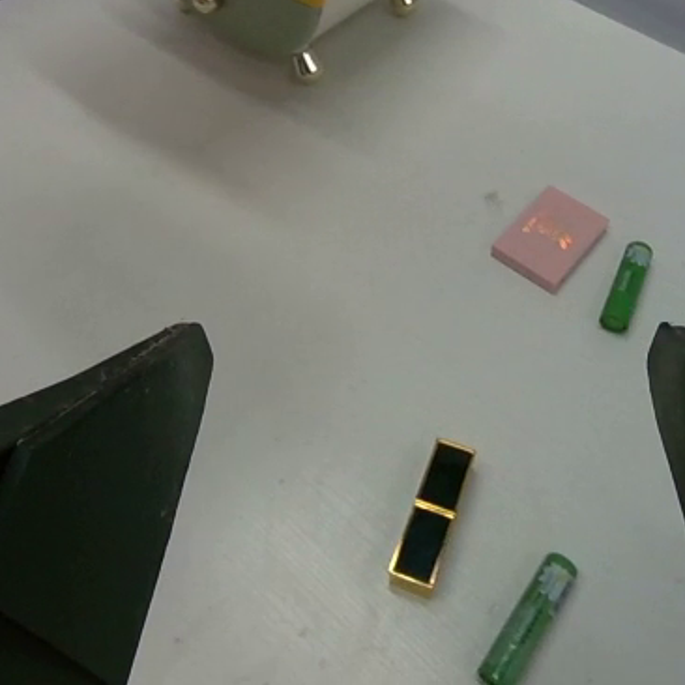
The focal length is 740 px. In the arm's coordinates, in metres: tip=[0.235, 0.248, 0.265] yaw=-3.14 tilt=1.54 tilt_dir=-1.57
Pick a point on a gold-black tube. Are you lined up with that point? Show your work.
Gold-black tube: at (431, 515)
Going straight down, the gripper lands at: (402, 631)
Gap right in the image: about 0.013 m
Gap up in the image: about 0.049 m
Image right, in the arm's axes = (cos(yaw), sin(yaw)) = (cos(-3.14), sin(-3.14)) = (-1.000, -0.002)
Image up, in the arm's axes = (-sin(yaw), cos(yaw)) = (0.002, -1.000)
Move = gap right * image right + gap up * image up = 0.013 * (-1.000, -0.002) + 0.049 * (0.002, -1.000) = (-0.013, -0.049) m
New position = tip + move = (0.235, 0.248) + (-0.013, -0.049) = (0.222, 0.199) m
Length of the move = sqrt((-0.013)^2 + (-0.049)^2) = 0.051 m
Lined up (within 0.02 m)? 0.051 >= 0.02, so no
